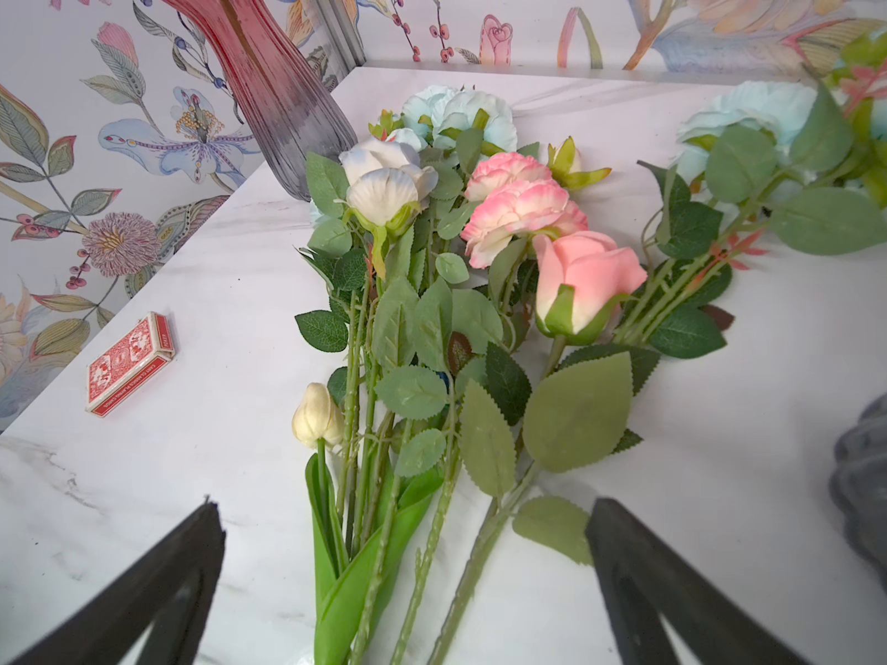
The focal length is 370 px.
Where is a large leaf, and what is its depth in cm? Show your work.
Location: (580, 403)
Edges: (523, 431), (631, 400)
Span in pixels = √((631 − 523)² + (431 − 400)²) = 112 px
True span ≈ 5.6 cm
Depth = focal length × true span / span in pixels = 370 × 5.6 / 112 = 18.5 cm
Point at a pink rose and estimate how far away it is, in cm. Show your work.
Location: (528, 206)
Edges: (462, 238), (568, 199)
Span in pixels = √((568 − 462)² + (238 − 199)²) = 113 px
True span ≈ 6.8 cm
Depth = focal length × true span / span in pixels = 370 × 6.8 / 113 = 22.3 cm
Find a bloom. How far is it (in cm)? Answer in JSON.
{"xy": [122, 243], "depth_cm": 52.0}
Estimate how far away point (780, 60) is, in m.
0.30
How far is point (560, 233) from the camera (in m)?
0.22
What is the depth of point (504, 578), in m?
0.20
